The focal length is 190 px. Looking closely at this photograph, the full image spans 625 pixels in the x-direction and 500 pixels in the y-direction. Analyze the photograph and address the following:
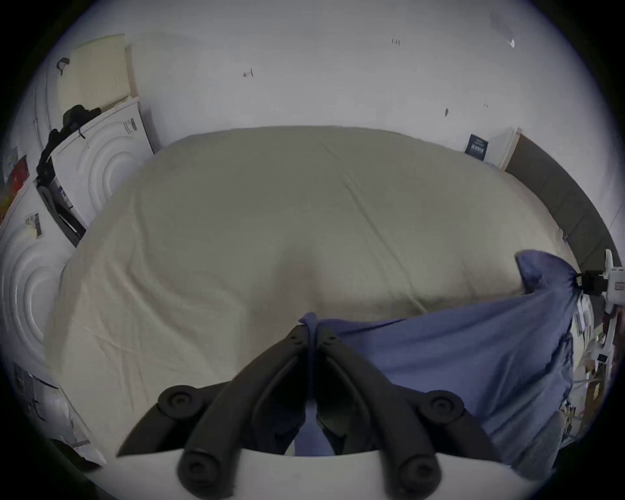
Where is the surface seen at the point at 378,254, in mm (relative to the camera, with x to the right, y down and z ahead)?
(90, 5, 246)

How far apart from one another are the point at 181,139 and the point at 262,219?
3.001ft

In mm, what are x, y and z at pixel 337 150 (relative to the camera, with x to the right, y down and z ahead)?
(69, -287, 477)

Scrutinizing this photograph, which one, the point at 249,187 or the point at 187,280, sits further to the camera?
the point at 249,187

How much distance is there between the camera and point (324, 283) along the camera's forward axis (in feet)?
0.717

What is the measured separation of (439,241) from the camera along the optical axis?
0.871 feet

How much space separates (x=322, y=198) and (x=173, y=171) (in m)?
0.484

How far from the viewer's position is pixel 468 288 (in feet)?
0.693

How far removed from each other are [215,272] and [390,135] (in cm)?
84.8

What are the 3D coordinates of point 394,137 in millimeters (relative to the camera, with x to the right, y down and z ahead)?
(352, -490, 651)

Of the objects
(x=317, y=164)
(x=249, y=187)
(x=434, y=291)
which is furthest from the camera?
(x=317, y=164)

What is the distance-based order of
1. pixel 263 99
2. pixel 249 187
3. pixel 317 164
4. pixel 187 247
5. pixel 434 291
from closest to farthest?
1. pixel 434 291
2. pixel 187 247
3. pixel 249 187
4. pixel 317 164
5. pixel 263 99

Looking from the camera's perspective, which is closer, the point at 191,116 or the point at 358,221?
the point at 358,221

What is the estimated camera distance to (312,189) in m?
0.336

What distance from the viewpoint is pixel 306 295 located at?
0.209 meters

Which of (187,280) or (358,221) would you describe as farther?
(358,221)

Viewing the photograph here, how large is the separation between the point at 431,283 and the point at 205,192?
44.4 centimetres

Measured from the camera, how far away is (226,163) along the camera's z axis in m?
0.423

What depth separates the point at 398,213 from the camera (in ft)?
0.991

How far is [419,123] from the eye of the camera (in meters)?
0.692

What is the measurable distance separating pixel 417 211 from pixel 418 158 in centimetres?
33.1

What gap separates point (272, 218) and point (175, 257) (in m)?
0.170

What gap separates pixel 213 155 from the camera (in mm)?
477
